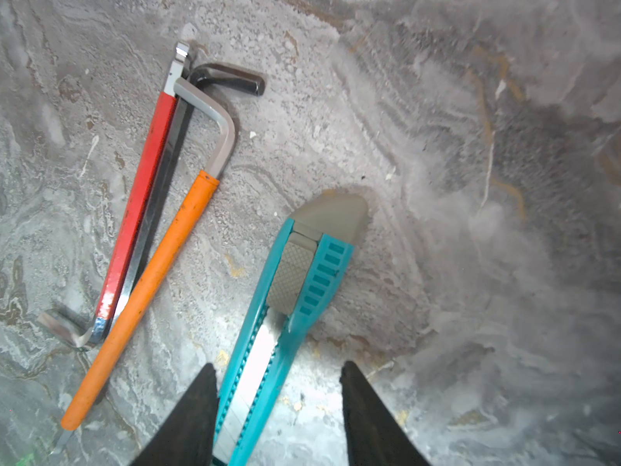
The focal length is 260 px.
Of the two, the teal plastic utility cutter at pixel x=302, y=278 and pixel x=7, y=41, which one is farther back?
I think pixel x=7, y=41.
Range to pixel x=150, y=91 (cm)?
Roughly 14.5 centimetres from the viewpoint.
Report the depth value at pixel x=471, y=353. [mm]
Roughly 123 millimetres.
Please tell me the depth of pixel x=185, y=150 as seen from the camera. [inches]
Roughly 5.6 inches.
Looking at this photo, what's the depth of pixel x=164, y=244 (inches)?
Around 5.1 inches.
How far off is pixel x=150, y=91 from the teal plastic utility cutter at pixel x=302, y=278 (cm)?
Roughly 13.9 centimetres in a straight line.
